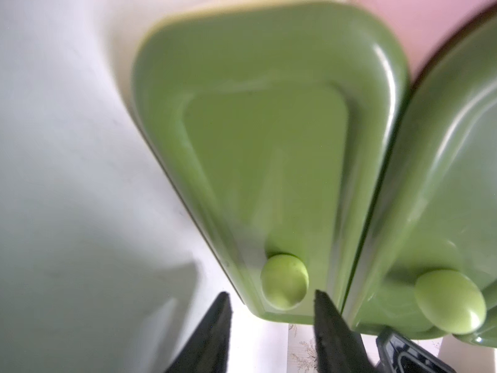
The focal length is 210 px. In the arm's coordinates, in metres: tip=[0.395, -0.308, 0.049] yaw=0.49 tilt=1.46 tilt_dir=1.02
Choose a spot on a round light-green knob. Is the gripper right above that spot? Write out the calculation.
Round light-green knob: at (449, 297)
Where the gripper would land: (279, 302)
Gap right in the picture ≈ 0.000 m
Gap up in the picture ≈ 0.006 m
Picture right, in the arm's axes = (cos(yaw), sin(yaw)) = (cos(0.49), sin(0.49)) = (0.882, 0.471)
Picture up, in the arm's axes = (-sin(yaw), cos(yaw)) = (-0.471, 0.882)
Move = gap right × picture right + gap up × picture up = 0.000 × (0.882, 0.471) + 0.006 × (-0.471, 0.882) = (-0.003, 0.005) m
Goal = tip + move = (0.395, -0.308) + (-0.003, 0.005) = (0.392, -0.303) m
Length of the move = √((-0.003)² + 0.005²) = 0.006 m
Lined up (within 0.02 m)? 0.006 < 0.02, so yes
